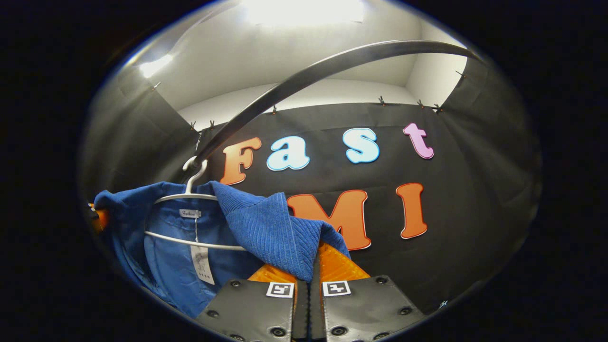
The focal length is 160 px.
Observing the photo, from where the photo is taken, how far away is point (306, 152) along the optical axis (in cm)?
72.5

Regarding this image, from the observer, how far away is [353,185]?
610mm

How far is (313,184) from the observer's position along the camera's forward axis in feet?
2.127

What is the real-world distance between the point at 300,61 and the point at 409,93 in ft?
5.659

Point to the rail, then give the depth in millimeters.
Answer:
(304, 76), 117 millimeters

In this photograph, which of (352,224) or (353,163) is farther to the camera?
(353,163)

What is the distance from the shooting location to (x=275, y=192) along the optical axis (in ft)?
2.202

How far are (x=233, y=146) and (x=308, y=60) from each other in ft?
6.207

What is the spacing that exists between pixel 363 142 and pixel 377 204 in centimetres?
33.7

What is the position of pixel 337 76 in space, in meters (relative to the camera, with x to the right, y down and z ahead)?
(0.490, -1.720, 1.848)

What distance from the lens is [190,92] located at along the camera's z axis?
1882mm

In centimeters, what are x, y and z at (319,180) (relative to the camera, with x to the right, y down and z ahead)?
(6.1, 2.7, 64.9)

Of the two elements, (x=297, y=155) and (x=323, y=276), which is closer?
(x=323, y=276)

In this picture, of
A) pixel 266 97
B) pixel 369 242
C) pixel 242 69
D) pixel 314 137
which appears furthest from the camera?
pixel 242 69

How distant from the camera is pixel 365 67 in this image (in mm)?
1576

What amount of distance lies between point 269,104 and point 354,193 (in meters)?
0.539

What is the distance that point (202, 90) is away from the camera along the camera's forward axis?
196.1cm

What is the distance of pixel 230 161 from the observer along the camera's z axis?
2.719ft

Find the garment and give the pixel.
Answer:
(175, 266)
